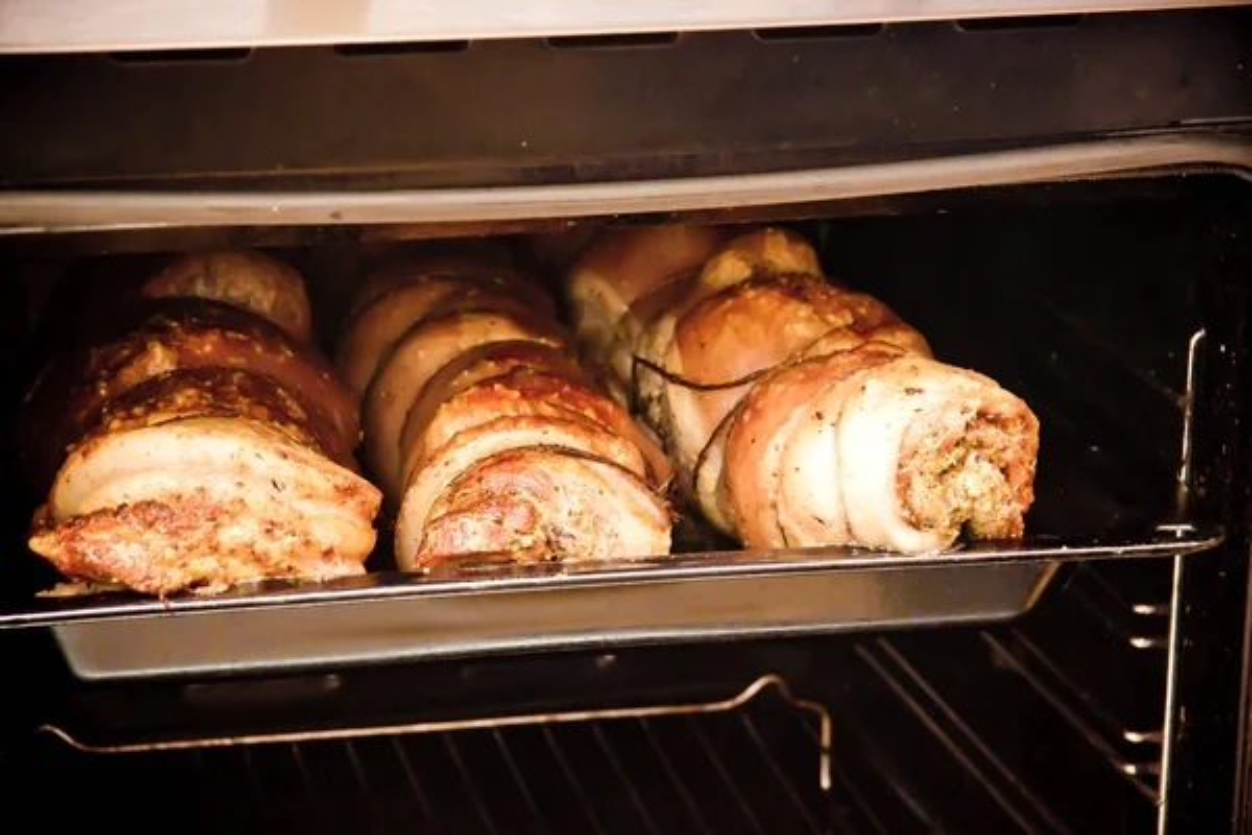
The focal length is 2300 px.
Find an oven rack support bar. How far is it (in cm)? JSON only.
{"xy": [493, 723], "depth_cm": 98.5}
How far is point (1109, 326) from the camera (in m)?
0.866
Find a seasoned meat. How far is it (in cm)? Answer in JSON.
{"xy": [816, 406], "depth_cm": 79.4}
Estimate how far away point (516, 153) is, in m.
0.707
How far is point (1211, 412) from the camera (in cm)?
78.6
